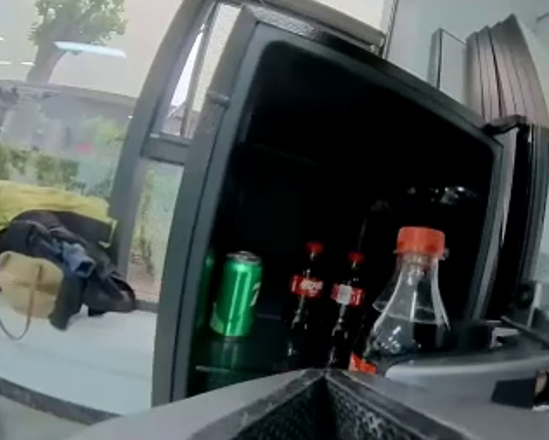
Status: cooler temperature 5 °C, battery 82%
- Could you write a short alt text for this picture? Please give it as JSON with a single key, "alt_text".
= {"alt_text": "Drinks in and in front of a small dark fridge beside a window, seen from a robot's wrist camera"}
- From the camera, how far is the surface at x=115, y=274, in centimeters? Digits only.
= 89.2
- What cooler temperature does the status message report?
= 5 °C
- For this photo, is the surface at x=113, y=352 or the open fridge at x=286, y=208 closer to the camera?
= open fridge at x=286, y=208
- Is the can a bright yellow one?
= No, the can is green.
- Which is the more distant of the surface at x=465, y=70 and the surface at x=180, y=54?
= surface at x=180, y=54
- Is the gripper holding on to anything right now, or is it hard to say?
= It's hard to say, because a large bottle with a red cap is right by the gripper but a firm grip on it isn't clearly visible.
